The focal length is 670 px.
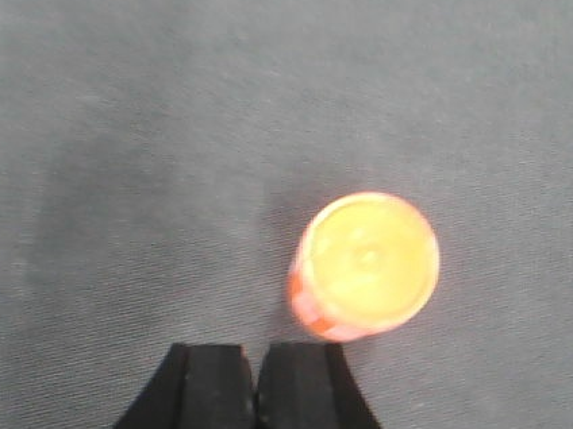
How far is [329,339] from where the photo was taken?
292mm

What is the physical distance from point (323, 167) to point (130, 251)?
96 mm

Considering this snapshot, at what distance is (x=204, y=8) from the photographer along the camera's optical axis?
329 mm

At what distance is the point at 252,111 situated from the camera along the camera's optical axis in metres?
0.315

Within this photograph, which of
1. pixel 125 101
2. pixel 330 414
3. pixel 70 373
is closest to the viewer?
pixel 330 414

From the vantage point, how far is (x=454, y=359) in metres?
0.288

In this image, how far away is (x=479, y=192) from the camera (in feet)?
1.007

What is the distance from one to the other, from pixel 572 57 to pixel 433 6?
0.068 m

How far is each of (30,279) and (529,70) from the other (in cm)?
24.9

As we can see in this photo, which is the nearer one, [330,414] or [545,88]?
[330,414]

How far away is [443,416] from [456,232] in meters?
0.078

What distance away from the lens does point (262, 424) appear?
9.1cm

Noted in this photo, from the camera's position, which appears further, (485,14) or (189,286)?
(485,14)

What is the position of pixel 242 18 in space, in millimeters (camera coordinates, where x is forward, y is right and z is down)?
(327, -22, -97)

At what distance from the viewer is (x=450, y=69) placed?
0.321 m

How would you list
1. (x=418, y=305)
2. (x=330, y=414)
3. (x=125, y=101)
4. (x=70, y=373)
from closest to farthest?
(x=330, y=414), (x=418, y=305), (x=70, y=373), (x=125, y=101)

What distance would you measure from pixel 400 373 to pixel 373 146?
101mm

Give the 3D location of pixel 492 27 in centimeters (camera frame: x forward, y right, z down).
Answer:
(32.7, 9.8, -8.9)

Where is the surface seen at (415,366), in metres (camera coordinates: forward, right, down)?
(0.287, 0.054, 0.064)

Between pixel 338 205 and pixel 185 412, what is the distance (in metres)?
0.147

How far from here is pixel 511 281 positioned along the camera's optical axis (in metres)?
0.297

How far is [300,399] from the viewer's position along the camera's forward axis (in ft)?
0.308
